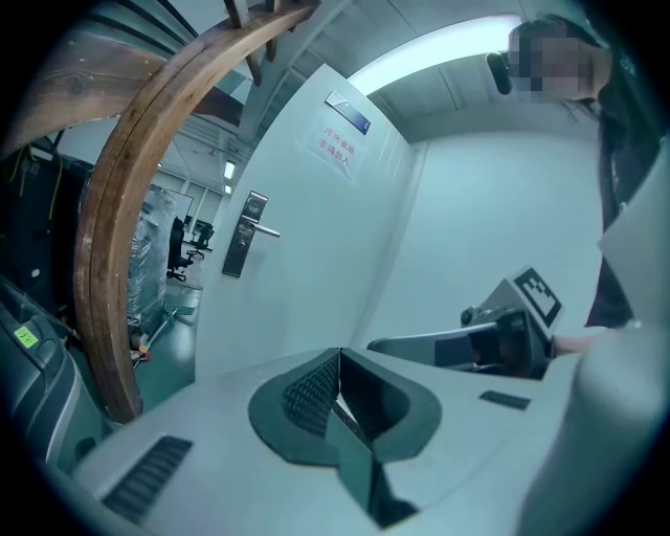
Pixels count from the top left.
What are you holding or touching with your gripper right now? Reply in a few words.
Nothing that I can see.
Is the lock plate at column 242, row 235 nearer the camera than the spot at column 355, row 377, or is it the reverse?
spot at column 355, row 377
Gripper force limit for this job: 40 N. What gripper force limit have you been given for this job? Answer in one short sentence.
The gripper force limit is 40 N.
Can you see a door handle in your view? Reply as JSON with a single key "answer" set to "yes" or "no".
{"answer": "yes"}
What's the camera depth reading for the spot at column 406, row 177 (cm)? Digits only.
96.9
Camera-to-spot at column 374, row 193 range (cm)? Digits only.
84.6
Depth estimate for the paper notice at column 338, row 146, please. Answer in cm. Digits only.
66.6
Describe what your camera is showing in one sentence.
A fisheye view shows a pale door with a lever handle, a curved wooden piece on the left, a person at the upper right and a dark device with a black-and-white marker on the right.
